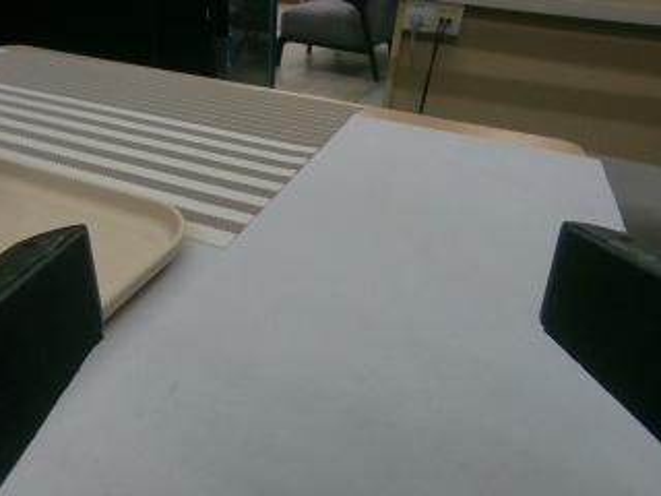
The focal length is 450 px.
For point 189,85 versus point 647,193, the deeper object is point 647,193.
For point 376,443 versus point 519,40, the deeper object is point 519,40.
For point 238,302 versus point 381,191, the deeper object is point 381,191.
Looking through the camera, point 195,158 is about 0.32 metres away.
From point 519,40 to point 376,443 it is 1.49 metres.
